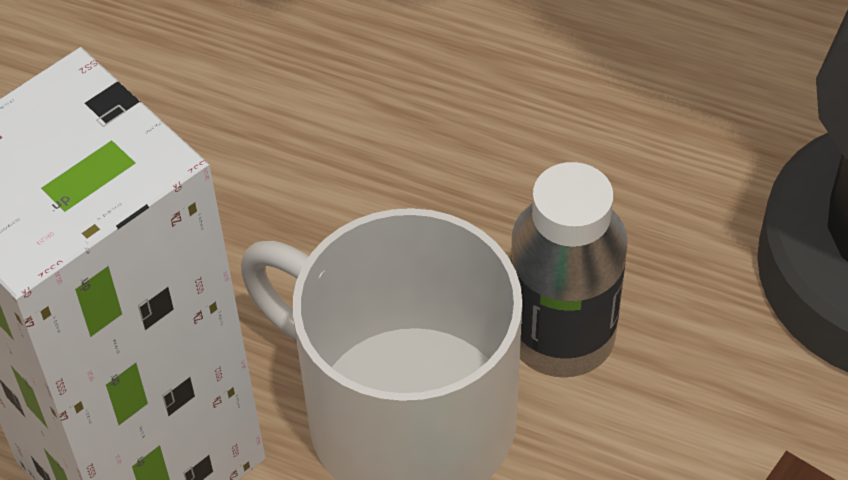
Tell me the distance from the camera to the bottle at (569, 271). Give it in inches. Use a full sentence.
From where the picture was taken, the bottle at (569, 271) is about 26.9 inches away.
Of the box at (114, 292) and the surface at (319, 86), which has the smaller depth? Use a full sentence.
Of the box at (114, 292) and the surface at (319, 86), the shallower in depth is the box at (114, 292).
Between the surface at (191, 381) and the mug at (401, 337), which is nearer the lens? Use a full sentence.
Between the mug at (401, 337) and the surface at (191, 381), the lens is nearest to the surface at (191, 381).
